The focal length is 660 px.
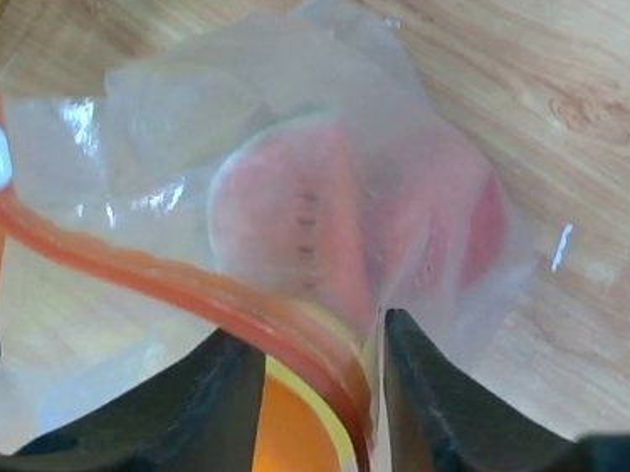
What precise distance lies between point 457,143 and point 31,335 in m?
0.28

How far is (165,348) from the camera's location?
1.264 ft

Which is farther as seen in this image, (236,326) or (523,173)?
(523,173)

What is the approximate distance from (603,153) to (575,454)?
0.34 m

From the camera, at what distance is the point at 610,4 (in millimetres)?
344

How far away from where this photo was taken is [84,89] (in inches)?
15.73

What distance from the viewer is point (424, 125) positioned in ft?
1.16

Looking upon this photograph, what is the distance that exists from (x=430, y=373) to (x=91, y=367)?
0.33 m

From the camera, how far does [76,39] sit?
402 mm

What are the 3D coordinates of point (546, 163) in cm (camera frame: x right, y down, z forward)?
(12.6, -3.9, 34.8)

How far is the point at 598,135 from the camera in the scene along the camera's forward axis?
343 millimetres

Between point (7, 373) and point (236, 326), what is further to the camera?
point (7, 373)

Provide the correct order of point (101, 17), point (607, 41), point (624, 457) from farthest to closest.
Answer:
point (101, 17)
point (607, 41)
point (624, 457)

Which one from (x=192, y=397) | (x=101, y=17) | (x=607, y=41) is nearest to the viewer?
(x=192, y=397)

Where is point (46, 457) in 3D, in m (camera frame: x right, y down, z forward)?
(-0.027, 0.023, 0.068)

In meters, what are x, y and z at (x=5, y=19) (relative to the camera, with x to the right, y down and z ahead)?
(-0.190, -0.133, 0.411)

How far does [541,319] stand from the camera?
0.35 m

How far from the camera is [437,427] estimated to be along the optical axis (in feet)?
0.26

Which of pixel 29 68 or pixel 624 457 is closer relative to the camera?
pixel 624 457

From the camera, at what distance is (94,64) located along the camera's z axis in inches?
15.70

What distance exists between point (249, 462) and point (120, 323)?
11.00 inches

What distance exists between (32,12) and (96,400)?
0.24 metres

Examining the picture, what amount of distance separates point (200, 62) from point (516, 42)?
0.18 metres
